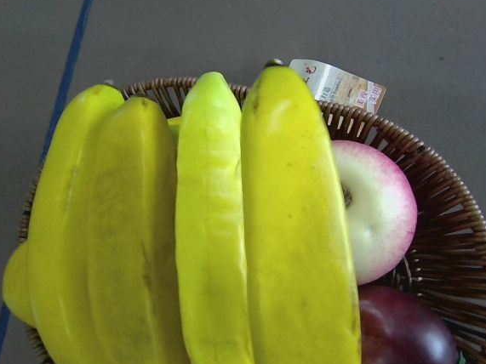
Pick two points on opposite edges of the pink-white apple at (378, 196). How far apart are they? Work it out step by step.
Real size: about 6.5 cm
Endpoints: (369, 147), (391, 269)
Size in the image = sqrt((391 - 369)^2 + (269 - 147)^2) = 124 px
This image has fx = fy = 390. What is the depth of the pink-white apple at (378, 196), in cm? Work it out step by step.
Depth = focal length * real size / size in the image = 390 * 6.5 / 124 = 20.4 cm
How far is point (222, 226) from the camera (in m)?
0.14
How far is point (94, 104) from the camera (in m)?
0.22
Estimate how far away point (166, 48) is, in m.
0.32
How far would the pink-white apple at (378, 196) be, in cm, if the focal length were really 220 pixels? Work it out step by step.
Depth = focal length * real size / size in the image = 220 * 6.5 / 124 = 11.5 cm
